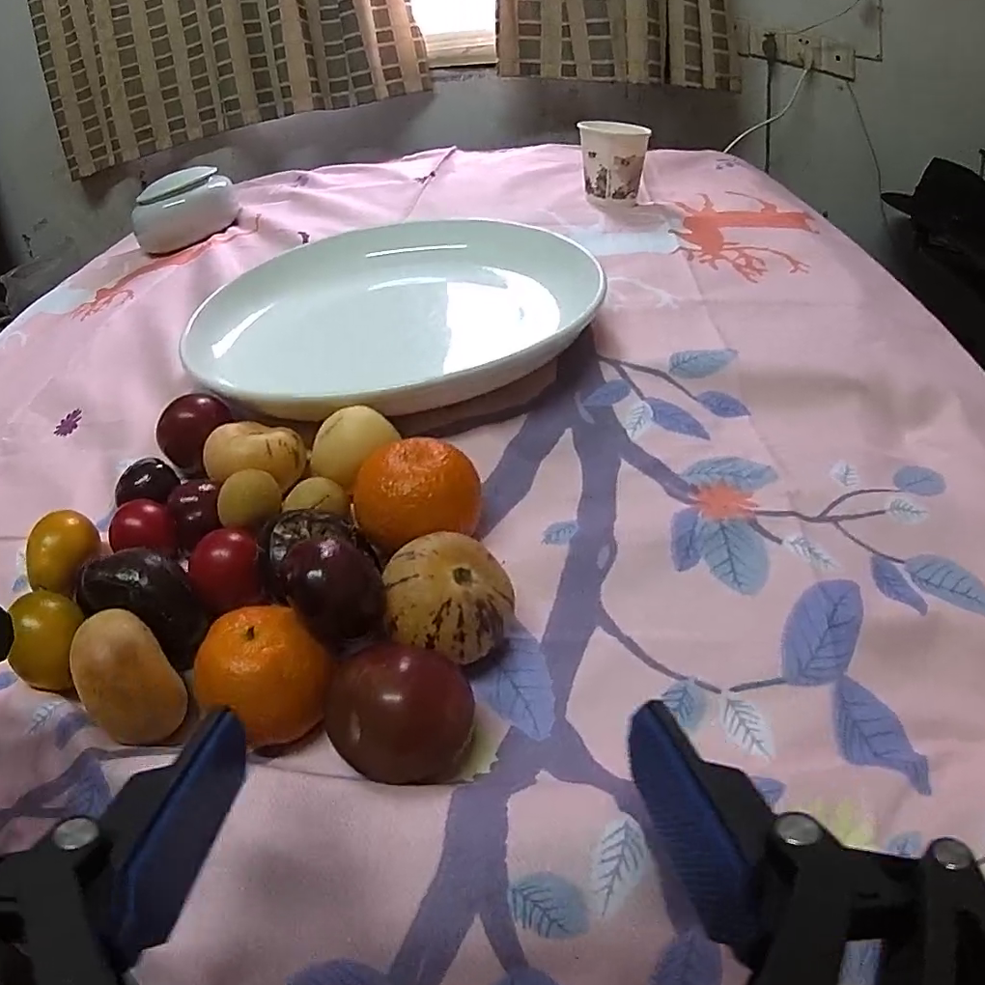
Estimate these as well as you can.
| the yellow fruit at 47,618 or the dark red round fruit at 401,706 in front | the dark red round fruit |
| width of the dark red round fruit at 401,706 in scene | 40mm |
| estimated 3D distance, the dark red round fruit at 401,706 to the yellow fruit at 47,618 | 144mm |
